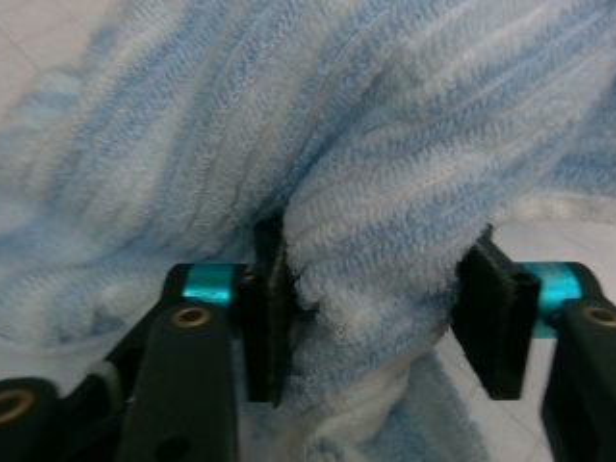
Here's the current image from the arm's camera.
* **foreground pick, the surface at <49, 145> vs the towel at <380, 145>:** towel at <380, 145>
* **depth reading for the surface at <420, 191> (cm):** 7.4
* **real distance the towel at <380, 145> to the surface at <385, 251> (cm):** 1.9
* **depth difference (the surface at <12, 268> farther than the surface at <582, 432>) (cm):** 3.2
* **the surface at <360, 401> / the surface at <420, 191> distance (cm):** 4.3
* **the surface at <360, 401> distance from lens (cm):** 8.3
* **Euclidean distance the surface at <49, 145> to the surface at <333, 149> (cm):** 6.6
